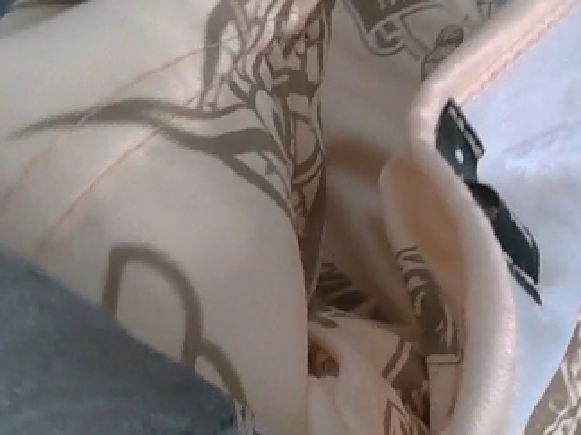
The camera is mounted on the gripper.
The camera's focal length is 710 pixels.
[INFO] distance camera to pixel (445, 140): 0.123 m
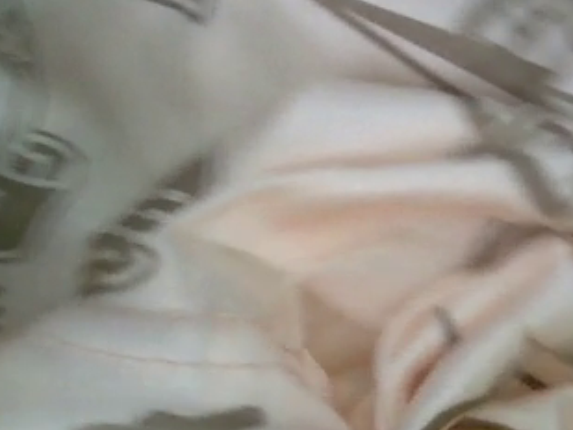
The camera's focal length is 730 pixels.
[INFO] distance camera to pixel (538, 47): 0.105 m
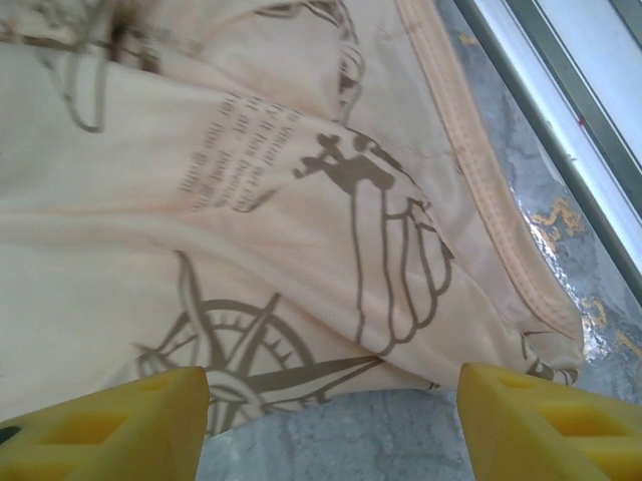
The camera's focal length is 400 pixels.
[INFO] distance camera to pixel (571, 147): 0.135 m
